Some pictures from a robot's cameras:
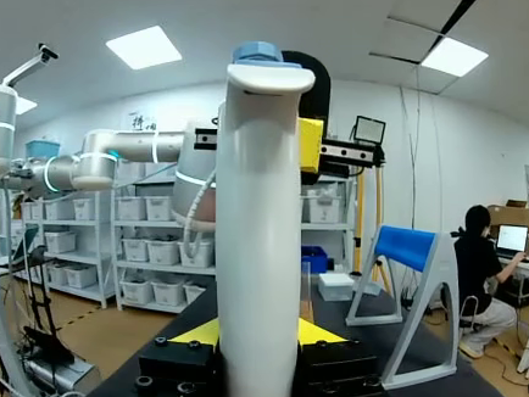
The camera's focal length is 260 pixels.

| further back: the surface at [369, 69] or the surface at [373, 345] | surface at [369, 69] |
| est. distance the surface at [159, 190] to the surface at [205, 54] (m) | 1.59 |
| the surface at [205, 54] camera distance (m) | 2.27 |
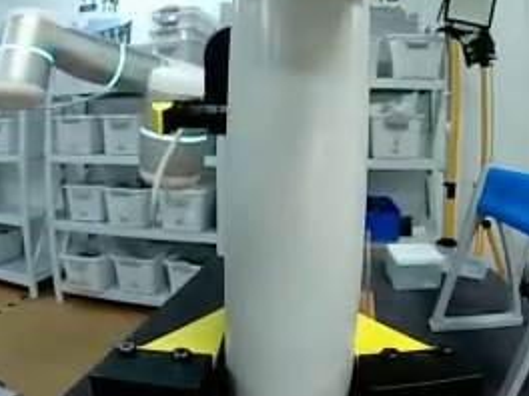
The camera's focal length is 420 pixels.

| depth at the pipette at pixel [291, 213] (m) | 0.08 |
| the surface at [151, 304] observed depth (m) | 2.59 |
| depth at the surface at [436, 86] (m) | 1.99 |
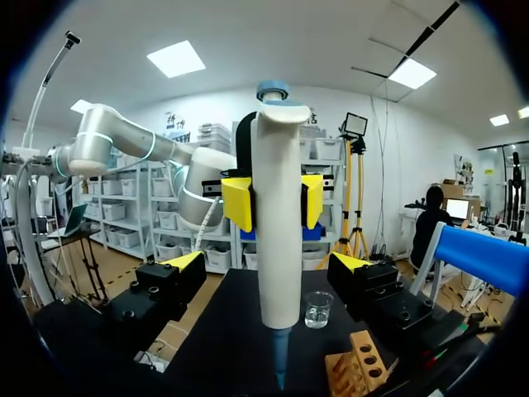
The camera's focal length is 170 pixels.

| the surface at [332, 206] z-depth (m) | 2.20 |
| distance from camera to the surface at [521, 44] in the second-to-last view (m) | 2.34 |
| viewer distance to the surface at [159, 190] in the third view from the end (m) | 2.79 |
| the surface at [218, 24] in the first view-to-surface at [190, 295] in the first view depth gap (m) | 0.40 |
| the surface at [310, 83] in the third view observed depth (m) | 2.16 |
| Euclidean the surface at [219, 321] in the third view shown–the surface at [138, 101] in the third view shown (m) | 3.50 |
